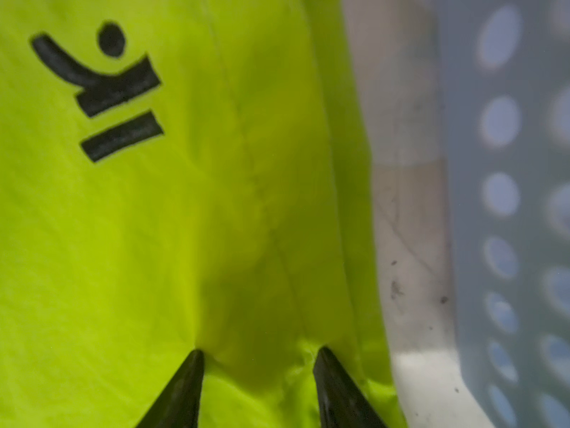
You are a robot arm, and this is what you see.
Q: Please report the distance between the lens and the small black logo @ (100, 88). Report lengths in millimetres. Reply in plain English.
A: The camera is 69 mm from the small black logo @ (100, 88).
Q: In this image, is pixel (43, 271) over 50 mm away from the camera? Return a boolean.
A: true
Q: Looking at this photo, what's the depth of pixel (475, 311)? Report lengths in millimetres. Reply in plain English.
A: Roughly 93 mm.
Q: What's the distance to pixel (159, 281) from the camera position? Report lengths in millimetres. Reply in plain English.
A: I'd estimate 83 mm.
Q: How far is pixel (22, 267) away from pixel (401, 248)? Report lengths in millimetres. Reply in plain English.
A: About 139 mm apart.
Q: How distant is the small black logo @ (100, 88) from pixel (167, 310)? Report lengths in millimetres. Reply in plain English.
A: About 73 mm, straight-line.
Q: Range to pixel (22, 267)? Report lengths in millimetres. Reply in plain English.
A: Somewhere near 79 mm.
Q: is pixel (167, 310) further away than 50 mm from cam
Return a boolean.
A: true
